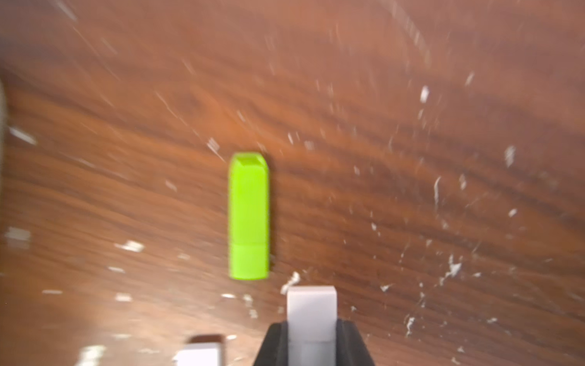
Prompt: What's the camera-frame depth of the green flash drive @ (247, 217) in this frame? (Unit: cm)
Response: About 13.5 cm

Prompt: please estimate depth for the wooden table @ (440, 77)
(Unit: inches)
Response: About 6.2 in

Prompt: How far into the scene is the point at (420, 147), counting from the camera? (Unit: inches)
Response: About 6.0 in

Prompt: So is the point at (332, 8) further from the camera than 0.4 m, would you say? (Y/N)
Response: N

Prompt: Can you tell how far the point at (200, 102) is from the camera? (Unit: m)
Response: About 0.152 m

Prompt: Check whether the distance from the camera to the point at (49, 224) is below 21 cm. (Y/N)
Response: Y

